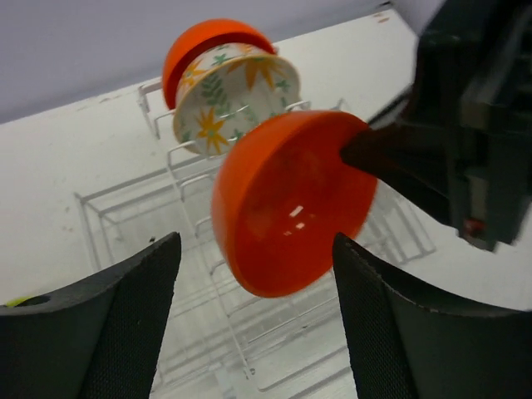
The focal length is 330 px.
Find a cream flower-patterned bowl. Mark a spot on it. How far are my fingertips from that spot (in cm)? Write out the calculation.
Where the fingertips would meet: pixel (253, 255), depth: about 14.8 cm
Cream flower-patterned bowl: pixel (238, 85), depth: about 30.9 cm
Forward = object depth - fingertip depth = 30.9 - 14.8 = 16.1 cm
Right of the fingertips: about -2.3 cm
Down from the fingertips: about -13.6 cm
Distance = sqrt(forward^2 + right^2 + down^2) = sqrt(16.1^2 + (-2.3)^2 + (-13.6)^2) = 21.2 cm
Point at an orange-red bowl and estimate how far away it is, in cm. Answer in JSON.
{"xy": [285, 193], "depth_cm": 21.9}
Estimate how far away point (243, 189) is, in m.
0.139
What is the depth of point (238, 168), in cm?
14.7
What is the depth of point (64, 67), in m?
0.542
